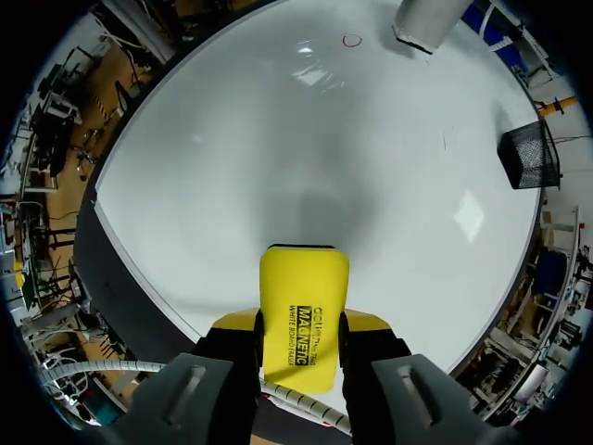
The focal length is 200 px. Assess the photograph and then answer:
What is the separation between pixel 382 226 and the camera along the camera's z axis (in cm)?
16.1

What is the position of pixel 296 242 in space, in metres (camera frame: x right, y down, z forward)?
(-0.004, 0.013, 0.162)

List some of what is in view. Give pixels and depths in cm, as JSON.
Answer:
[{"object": "eraser", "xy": [304, 287], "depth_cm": 9.6}]

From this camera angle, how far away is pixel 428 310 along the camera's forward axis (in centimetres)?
16.6

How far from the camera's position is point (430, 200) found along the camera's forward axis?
0.522ft

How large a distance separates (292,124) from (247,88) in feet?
0.214

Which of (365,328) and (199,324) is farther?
(199,324)

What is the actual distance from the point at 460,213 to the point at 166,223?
1.002ft

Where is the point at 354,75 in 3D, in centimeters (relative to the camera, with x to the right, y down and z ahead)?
(5.5, -15.6, 15.2)

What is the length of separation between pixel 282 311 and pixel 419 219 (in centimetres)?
14.7

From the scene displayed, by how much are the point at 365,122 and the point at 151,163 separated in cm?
22.3

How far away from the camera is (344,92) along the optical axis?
15.3 cm

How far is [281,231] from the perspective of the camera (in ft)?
0.528

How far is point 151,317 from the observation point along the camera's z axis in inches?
6.59

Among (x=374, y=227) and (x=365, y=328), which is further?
(x=374, y=227)

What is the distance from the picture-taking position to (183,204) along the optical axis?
0.160m

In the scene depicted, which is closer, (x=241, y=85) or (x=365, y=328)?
(x=365, y=328)

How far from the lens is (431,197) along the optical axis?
159mm
